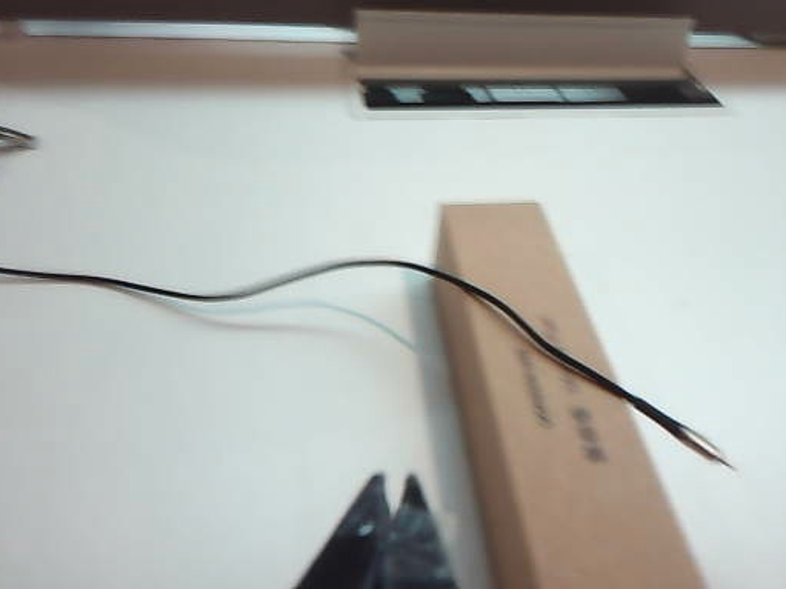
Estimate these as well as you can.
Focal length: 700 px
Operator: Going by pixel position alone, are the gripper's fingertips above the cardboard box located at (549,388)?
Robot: No.
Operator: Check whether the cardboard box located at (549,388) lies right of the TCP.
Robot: Yes.
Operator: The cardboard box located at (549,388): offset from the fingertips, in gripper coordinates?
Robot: Right by 49 mm, down by 151 mm, forward by 188 mm.
